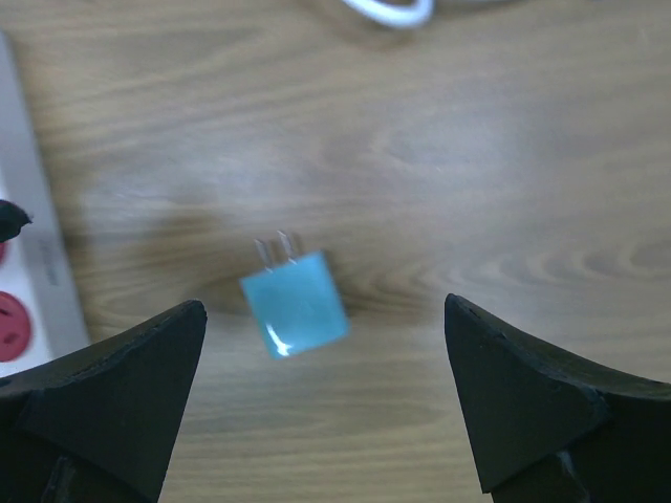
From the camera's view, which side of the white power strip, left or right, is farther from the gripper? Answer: Left
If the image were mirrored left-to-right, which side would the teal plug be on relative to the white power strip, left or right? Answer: Left
